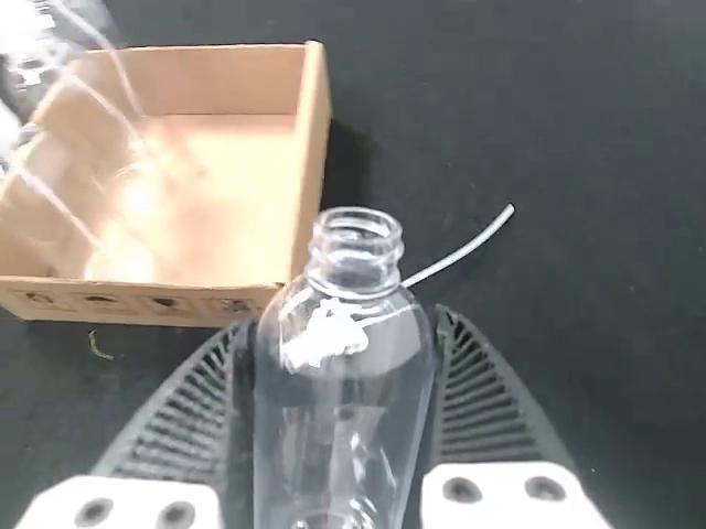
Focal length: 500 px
**Please estimate how far the point at (632,360) lies from the point at (609,81).
(A) 7.1 inches
(B) 3.7 inches**
A

**The open-necked bottle located at (342,387) vs the point at (114,488): is the first one nearer the camera?
(A) No
(B) Yes**
A

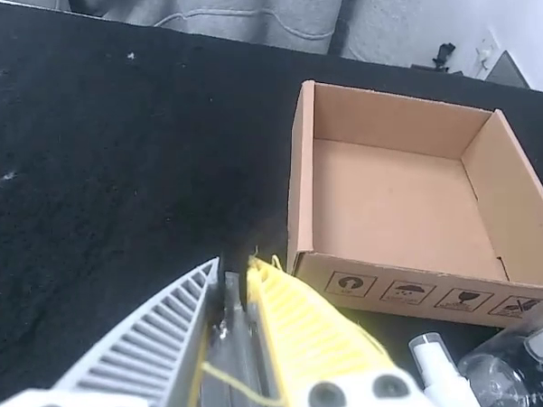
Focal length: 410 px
**Please estimate how far the box located at (395,194) lies from the point at (56,85).
(A) 4.2 inches
(B) 6.8 inches
(C) 11.3 inches**
C

**The point at (366,268) vs the box located at (395,194): is the first one nearer the camera?
(A) No
(B) Yes**
B

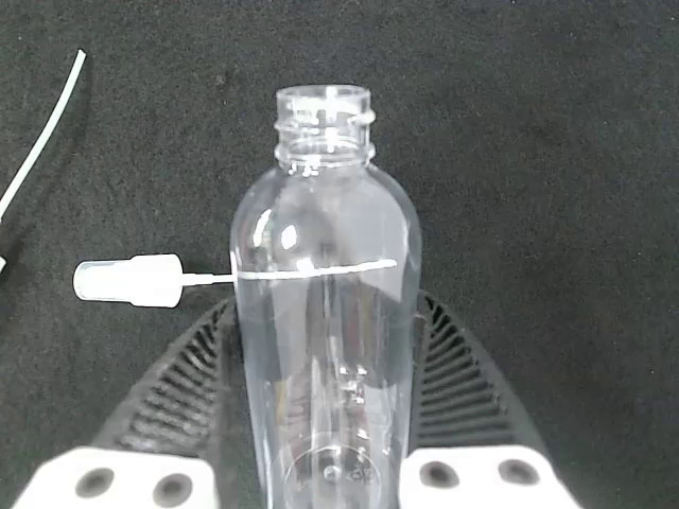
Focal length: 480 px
**Please estimate how far the point at (456,82) lies from the point at (158,123).
(A) 5.6 inches
(B) 10.6 inches**
A

